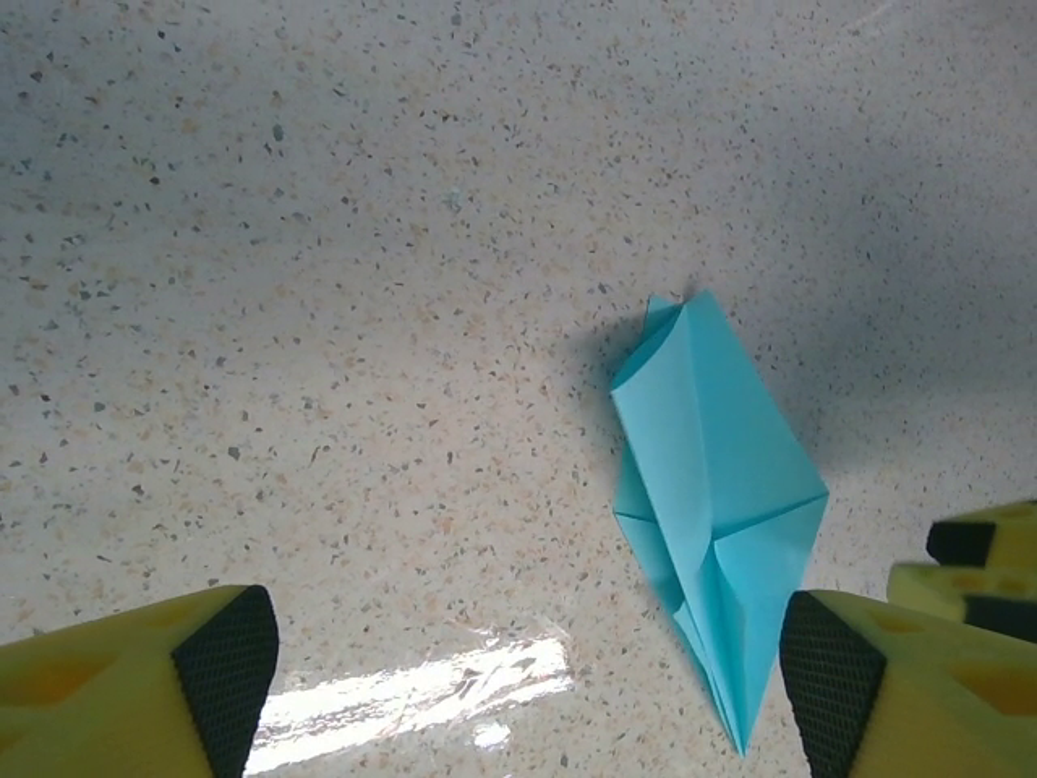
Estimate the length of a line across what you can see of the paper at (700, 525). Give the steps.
True span ≈ 9.1 cm
Edges: (637, 558), (814, 466)
Span in the image = √((814 − 637)² + (558 − 466)²) = 199 px
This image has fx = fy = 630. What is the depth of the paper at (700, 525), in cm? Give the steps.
Distance from the camera = focal length × true span / span in the image = 630 × 9.1 / 199 = 28.8 cm
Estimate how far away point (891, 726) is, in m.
0.067
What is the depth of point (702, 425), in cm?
28.2
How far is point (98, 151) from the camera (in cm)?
18.3
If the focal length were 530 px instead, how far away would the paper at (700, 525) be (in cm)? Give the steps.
Distance from the camera = focal length × true span / span in the image = 530 × 9.1 / 199 = 24.2 cm
